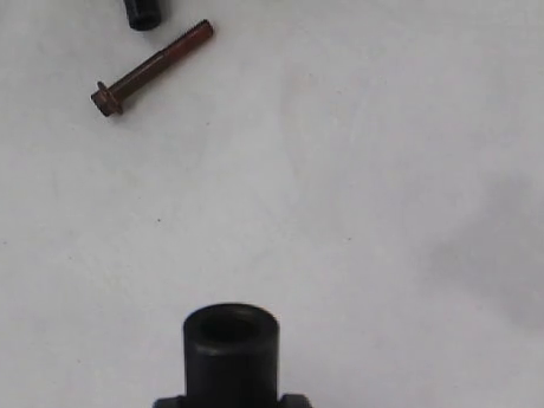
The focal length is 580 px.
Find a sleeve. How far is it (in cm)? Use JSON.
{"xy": [231, 356], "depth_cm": 9.9}
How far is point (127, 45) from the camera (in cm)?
30.8
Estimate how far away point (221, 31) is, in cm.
29.6
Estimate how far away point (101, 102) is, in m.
0.298
